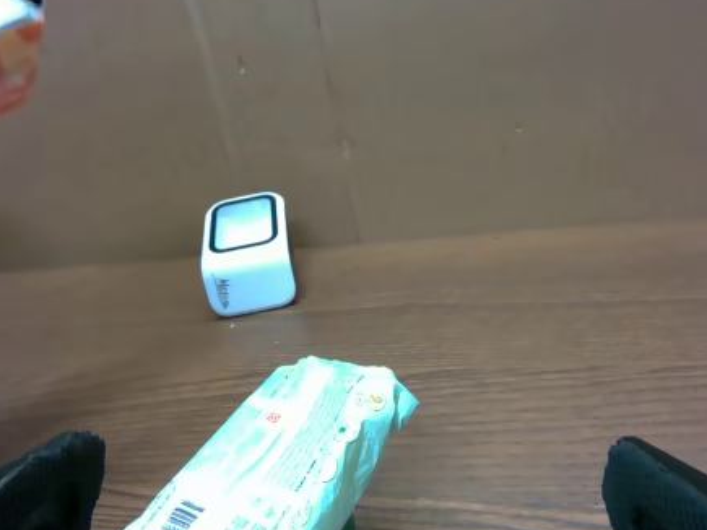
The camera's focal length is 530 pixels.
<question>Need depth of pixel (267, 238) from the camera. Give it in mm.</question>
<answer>About 539 mm.</answer>
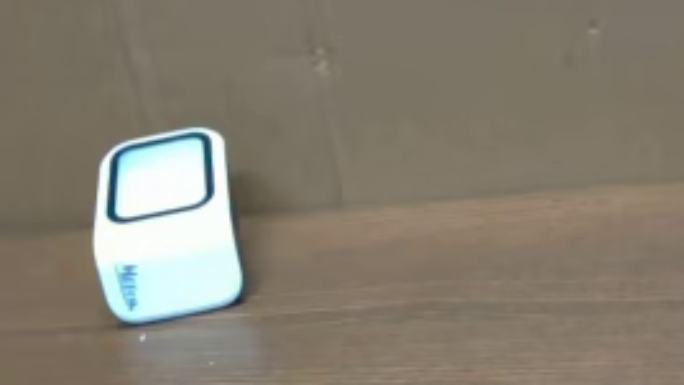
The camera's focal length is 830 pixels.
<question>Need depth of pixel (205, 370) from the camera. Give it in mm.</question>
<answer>About 472 mm.</answer>
